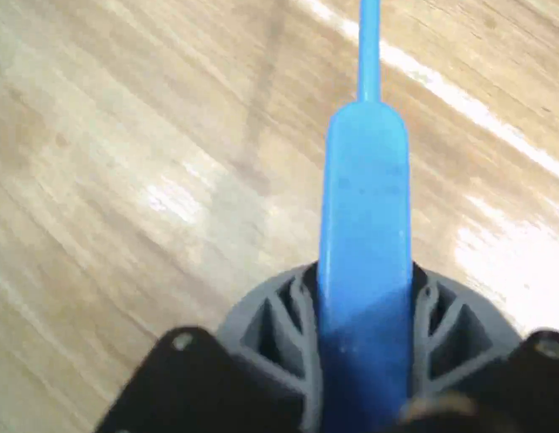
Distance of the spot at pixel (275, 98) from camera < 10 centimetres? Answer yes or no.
No
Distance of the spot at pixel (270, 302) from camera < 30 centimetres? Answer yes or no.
Yes
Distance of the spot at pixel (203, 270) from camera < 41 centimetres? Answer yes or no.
Yes
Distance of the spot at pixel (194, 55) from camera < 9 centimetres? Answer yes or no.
No
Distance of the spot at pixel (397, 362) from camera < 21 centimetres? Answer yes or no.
Yes
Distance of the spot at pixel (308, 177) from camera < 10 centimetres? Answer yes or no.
No
